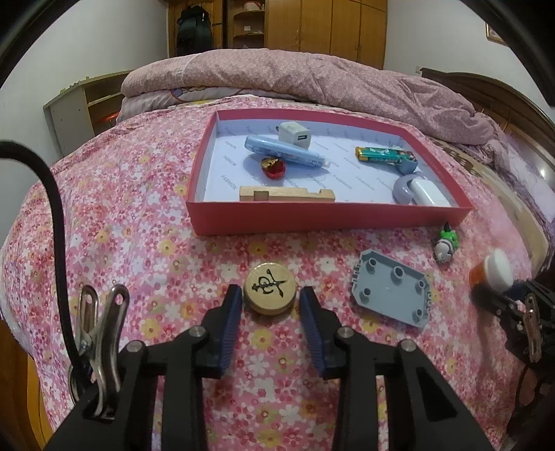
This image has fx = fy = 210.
Between the surface at 266,272 and the surface at 230,76, how much farther out is the latter (inches)?
roughly 16.3 inches

Can you tell if the surface at 159,197 is closer to the camera than the surface at 407,115?
yes

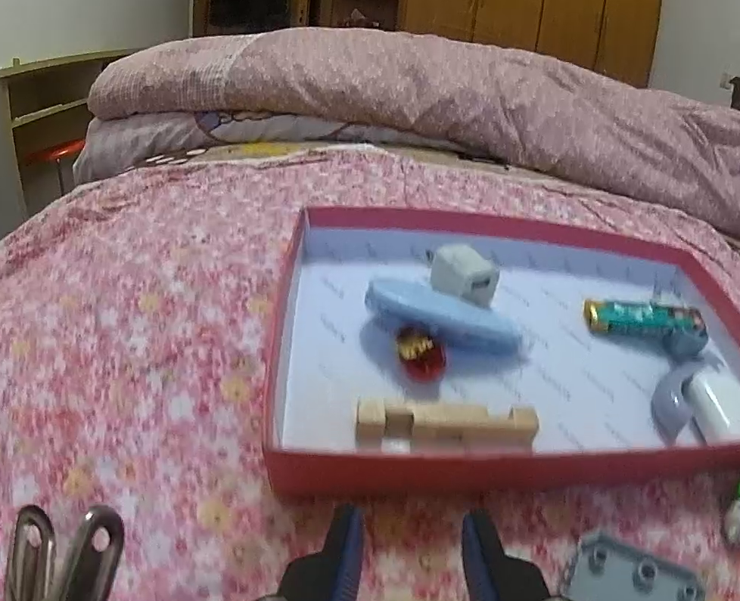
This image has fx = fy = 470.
Between the surface at 414,567 and the surface at 722,175, how much farther out is the latter (inches)?
roughly 18.3 inches

Can you tell if the surface at 731,421 is closer to the camera than the surface at 738,149?
yes

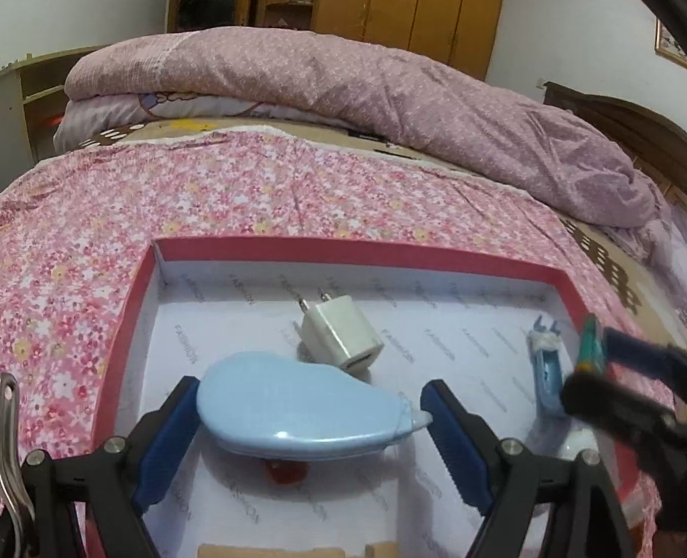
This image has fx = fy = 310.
Can you tell if the surface at 460,72 is closer to the camera than the surface at 201,285?
no

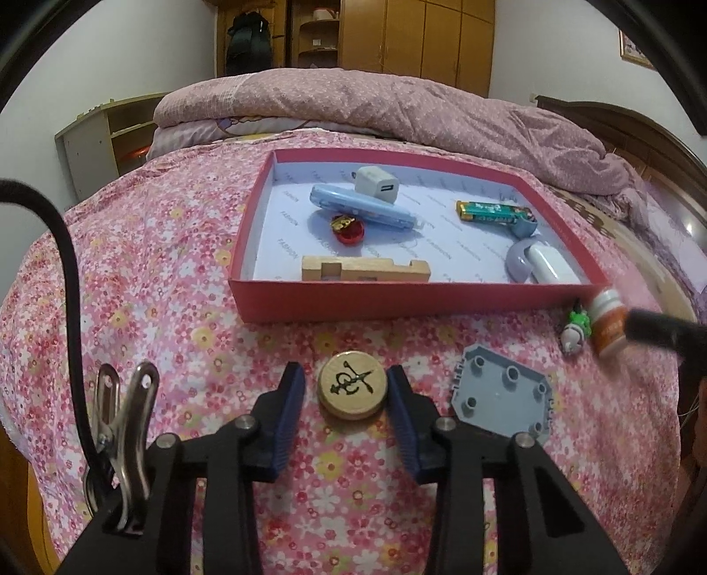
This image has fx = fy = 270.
Can you tell if the surface at 397,397 is closer to the camera than the surface at 400,319?
yes

